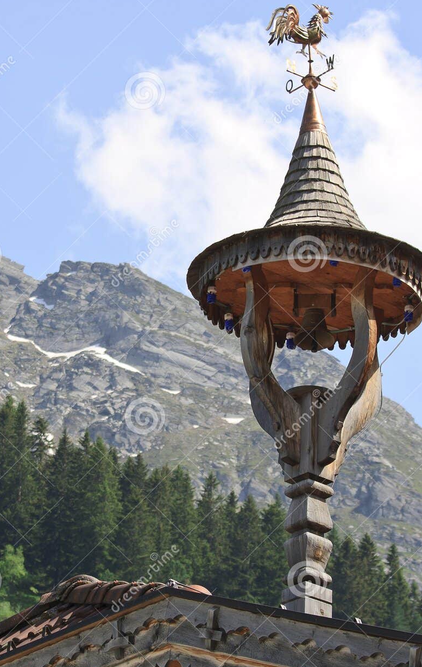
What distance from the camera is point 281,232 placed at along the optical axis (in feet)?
38.2

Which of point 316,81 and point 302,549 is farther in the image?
point 316,81

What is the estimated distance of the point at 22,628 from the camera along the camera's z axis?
10.7 metres

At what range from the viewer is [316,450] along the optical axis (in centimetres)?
1144

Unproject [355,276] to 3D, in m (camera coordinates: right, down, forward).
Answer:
(1.29, -0.51, 12.01)

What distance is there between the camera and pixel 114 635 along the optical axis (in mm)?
8269

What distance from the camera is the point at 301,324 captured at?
1271 cm

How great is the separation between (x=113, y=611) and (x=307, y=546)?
10.2 ft

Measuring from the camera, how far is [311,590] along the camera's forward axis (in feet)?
35.6

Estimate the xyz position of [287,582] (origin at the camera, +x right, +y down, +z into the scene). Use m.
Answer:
(0.62, 2.05, 11.00)

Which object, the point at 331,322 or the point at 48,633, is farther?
the point at 331,322

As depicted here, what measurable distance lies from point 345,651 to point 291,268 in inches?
190

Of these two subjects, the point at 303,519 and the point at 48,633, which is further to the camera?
the point at 303,519

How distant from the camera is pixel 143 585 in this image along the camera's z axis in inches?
369

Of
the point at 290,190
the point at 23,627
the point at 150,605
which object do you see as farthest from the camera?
the point at 290,190

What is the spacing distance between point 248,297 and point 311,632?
4693mm

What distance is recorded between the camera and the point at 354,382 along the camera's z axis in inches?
451

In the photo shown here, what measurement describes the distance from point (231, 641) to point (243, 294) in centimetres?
510

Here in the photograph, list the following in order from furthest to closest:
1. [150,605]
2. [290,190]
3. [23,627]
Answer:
[290,190] > [23,627] > [150,605]

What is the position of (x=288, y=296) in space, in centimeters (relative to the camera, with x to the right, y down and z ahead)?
(73, -35, 1255)

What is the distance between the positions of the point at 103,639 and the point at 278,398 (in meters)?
3.77

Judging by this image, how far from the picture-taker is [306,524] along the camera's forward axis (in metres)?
11.3

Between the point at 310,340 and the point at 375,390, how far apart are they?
1.14m
